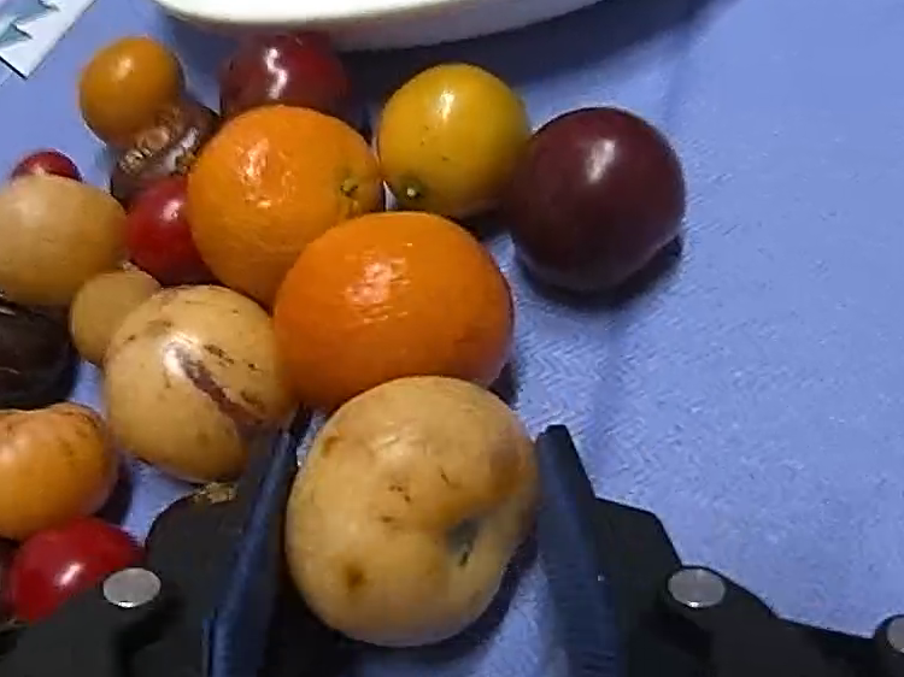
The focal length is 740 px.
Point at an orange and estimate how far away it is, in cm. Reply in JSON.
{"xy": [393, 313], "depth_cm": 13.0}
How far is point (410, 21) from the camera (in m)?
0.195
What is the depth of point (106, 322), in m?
0.174
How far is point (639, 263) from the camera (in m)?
0.153
